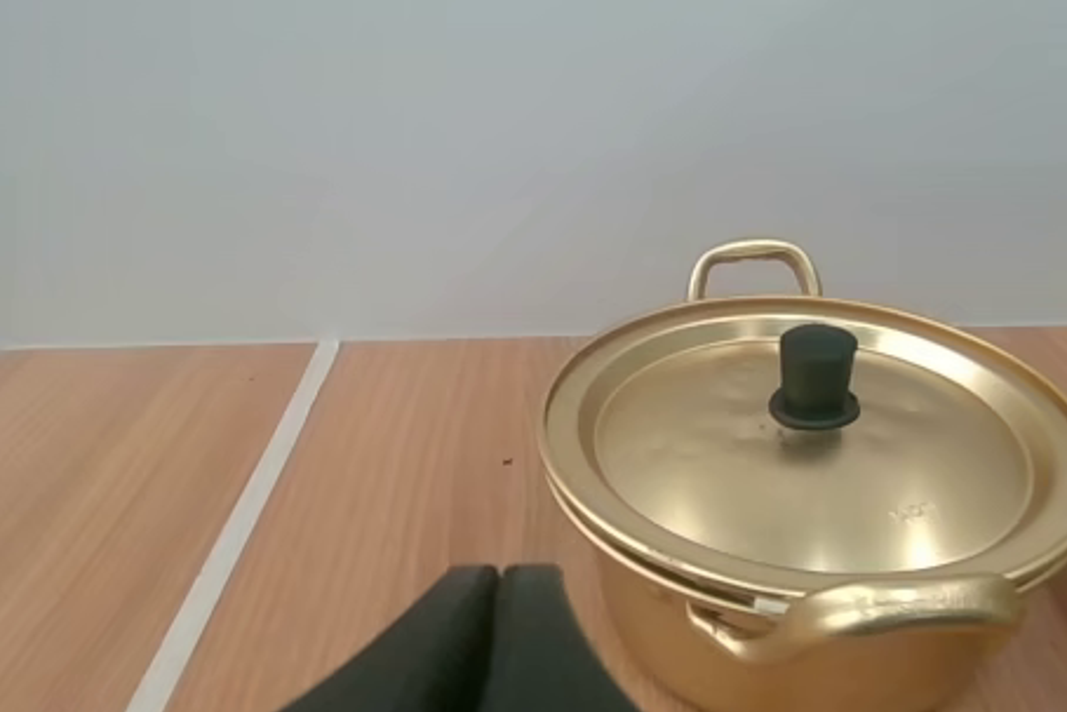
Width across the pot, please. No need to be exact. Reply in plain English. The pot measures 16 cm across.
Kindly provide the distance between the pot at [823, 492] and the gold lid at [964, 471]. No need to be exact. Reply in plain English. The distance of the pot at [823, 492] from the gold lid at [964, 471] is about 5 cm.
